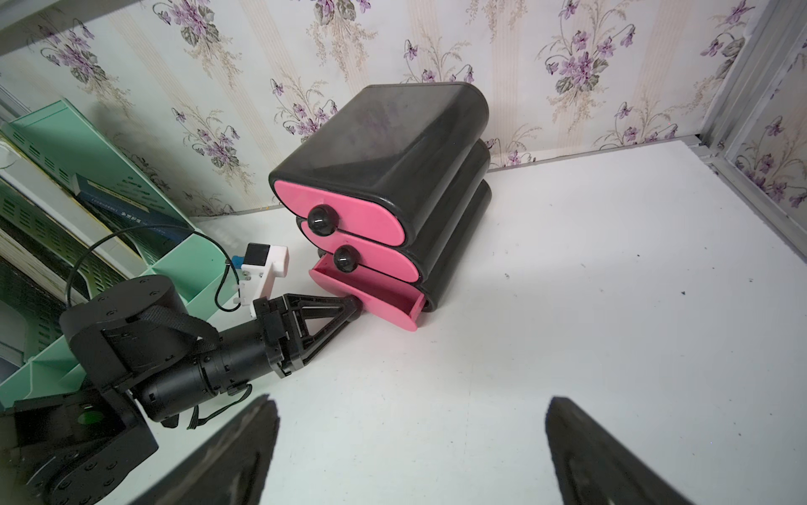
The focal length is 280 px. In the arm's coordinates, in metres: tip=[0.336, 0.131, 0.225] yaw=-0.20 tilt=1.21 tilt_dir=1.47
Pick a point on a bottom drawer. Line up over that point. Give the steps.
Bottom drawer: pixel (370, 301)
Where the gripper would land: (467, 482)
Offset right in the image ≈ -0.096 m
Offset up in the image ≈ 0.171 m
Image right, in the arm's axes = (cos(yaw), sin(yaw)) = (cos(-0.20), sin(-0.20)) = (0.980, -0.199)
Image up, in the arm's axes = (-sin(yaw), cos(yaw)) = (0.199, 0.980)
Move = offset right * image right + offset up * image up = -0.096 * (0.980, -0.199) + 0.171 * (0.199, 0.980) = (-0.060, 0.187) m
Target = tip + move = (0.336, 0.131) + (-0.060, 0.187) = (0.276, 0.318) m
Length of the move = sqrt((-0.060)^2 + 0.187^2) = 0.196 m
Lined up before moving (within 0.02 m)? 0.196 >= 0.02, so no
